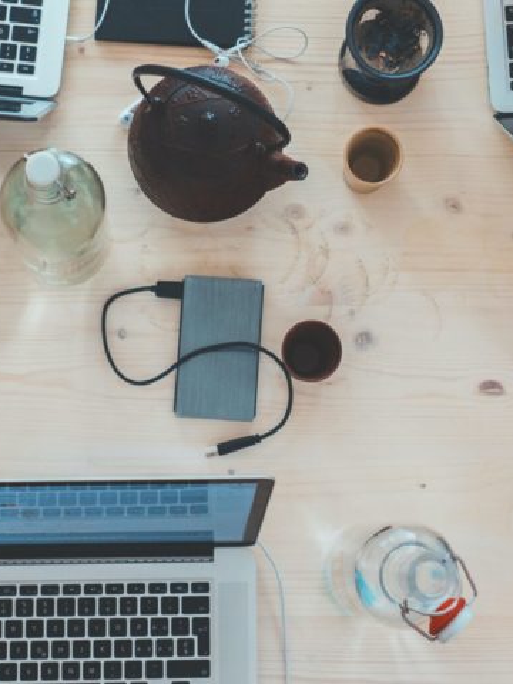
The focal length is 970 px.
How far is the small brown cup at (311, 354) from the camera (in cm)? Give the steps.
Endpoints: (279, 350), (343, 350)
Actual span ≈ 6.8 cm
Span in the image = 343 − 279 = 64 px
Depth = focal length × actual span ÷ span in the image = 970 × 6.8 ÷ 64 = 103.1 cm
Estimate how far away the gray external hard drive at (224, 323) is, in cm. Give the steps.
Endpoints: (223, 276), (213, 420)
Actual span ≈ 15.3 cm
Span in the image = √((223 − 213)² + (420 − 276)²) = 144 px
Depth = focal length × actual span ÷ span in the image = 970 × 15.3 ÷ 144 = 103.1 cm
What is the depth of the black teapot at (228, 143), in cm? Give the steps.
Endpoints: (129, 165), (306, 165)
Actual span ≈ 16.0 cm
Span in the image = 306 − 129 = 177 px
Depth = focal length × actual span ÷ span in the image = 970 × 16.0 ÷ 177 = 87.7 cm
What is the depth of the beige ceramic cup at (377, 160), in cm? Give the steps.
Endpoints: (372, 126), (372, 192)
Actual span ≈ 7.0 cm
Span in the image = 192 − 126 = 66 px
Depth = focal length × actual span ÷ span in the image = 970 × 7.0 ÷ 66 = 102.9 cm
